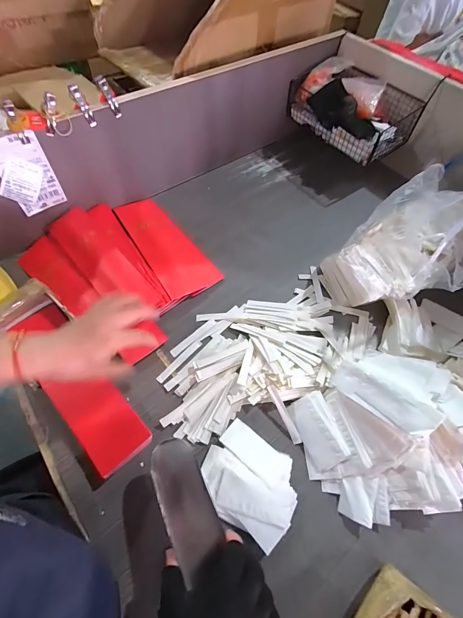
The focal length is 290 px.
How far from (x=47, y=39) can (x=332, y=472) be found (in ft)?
4.276

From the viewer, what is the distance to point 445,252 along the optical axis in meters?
0.511

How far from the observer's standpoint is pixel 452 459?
390 mm

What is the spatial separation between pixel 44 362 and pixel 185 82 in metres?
0.549

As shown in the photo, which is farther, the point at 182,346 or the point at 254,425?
the point at 182,346

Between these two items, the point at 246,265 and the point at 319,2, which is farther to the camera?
the point at 319,2

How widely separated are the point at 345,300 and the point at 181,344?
30.7 centimetres

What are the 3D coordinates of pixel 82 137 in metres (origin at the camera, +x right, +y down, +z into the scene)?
(-0.280, -0.322, 0.544)

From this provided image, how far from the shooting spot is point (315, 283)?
56.6 cm

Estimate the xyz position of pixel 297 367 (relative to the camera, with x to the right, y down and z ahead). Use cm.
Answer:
(10.5, 9.4, 45.9)

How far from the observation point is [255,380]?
453mm

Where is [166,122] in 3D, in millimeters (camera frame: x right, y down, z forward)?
(-131, -380, 587)

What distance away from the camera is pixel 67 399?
0.406 m

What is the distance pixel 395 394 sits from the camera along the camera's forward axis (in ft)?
1.266

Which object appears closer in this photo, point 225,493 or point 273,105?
point 225,493

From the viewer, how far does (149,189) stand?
705 millimetres

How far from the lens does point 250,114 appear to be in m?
0.686

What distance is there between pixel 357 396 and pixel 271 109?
2.278 feet

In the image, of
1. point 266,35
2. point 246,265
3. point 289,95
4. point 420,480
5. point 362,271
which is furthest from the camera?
point 289,95

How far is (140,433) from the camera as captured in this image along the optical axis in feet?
1.320

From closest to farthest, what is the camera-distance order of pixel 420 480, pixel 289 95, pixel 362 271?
pixel 420 480 < pixel 362 271 < pixel 289 95

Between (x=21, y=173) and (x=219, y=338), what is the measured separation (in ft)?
1.394

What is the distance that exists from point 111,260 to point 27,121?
0.234 metres
